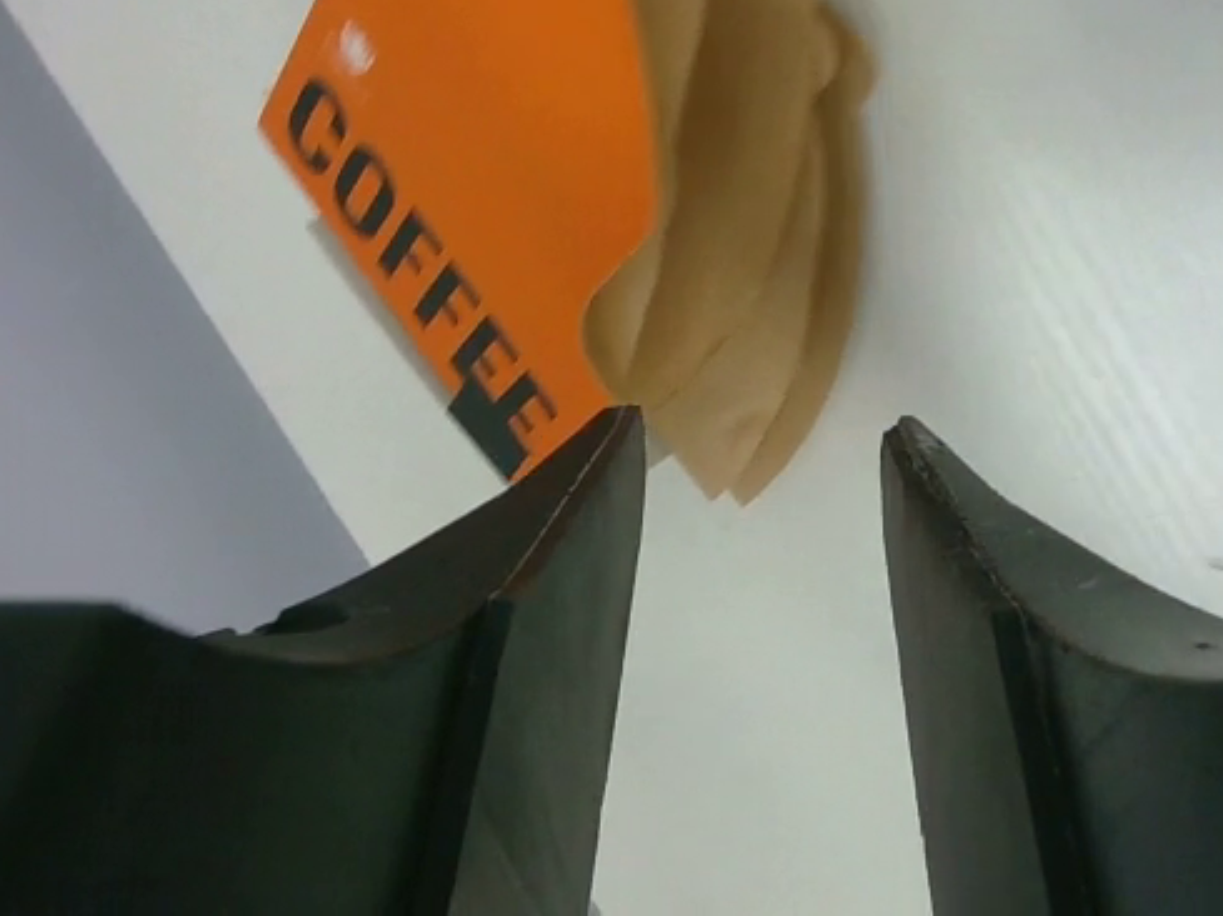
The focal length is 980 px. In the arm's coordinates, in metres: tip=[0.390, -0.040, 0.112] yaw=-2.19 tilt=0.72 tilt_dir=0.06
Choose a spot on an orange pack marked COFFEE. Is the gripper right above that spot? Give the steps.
Orange pack marked COFFEE: pixel (476, 141)
Going straight down, the gripper lands at: (954, 285)
Error right in the image ≈ -0.081 m
Error up in the image ≈ 0.037 m
Image right, in the arm's axes = (cos(yaw), sin(yaw)) = (cos(-2.19), sin(-2.19)) = (-0.580, -0.814)
Image up, in the arm's axes = (-sin(yaw), cos(yaw)) = (0.814, -0.580)
Move = error right × image right + error up × image up = -0.081 × (-0.580, -0.814) + 0.037 × (0.814, -0.580) = (0.077, 0.044) m
Goal = tip + move = (0.390, -0.040) + (0.077, 0.044) = (0.467, 0.004) m
Length of the move = √(0.077² + 0.044²) = 0.089 m
Lined up (within 0.02 m)? 0.089 ≥ 0.02, so no
